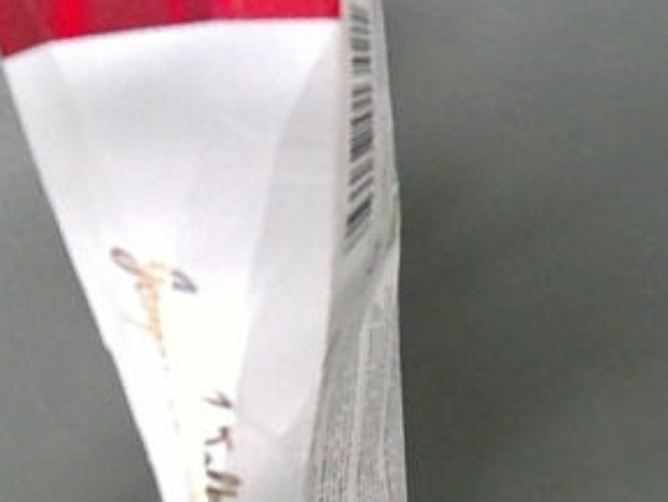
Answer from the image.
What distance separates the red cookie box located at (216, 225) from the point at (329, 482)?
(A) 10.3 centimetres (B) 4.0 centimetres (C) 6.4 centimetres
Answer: (C)
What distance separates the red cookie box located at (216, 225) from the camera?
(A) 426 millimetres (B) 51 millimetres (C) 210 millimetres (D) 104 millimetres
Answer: (D)
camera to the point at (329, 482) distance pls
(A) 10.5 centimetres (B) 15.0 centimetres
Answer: (B)
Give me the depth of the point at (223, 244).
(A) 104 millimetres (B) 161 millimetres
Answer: (A)
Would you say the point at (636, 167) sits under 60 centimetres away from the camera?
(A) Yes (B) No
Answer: (A)
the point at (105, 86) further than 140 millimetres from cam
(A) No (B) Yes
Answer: (A)
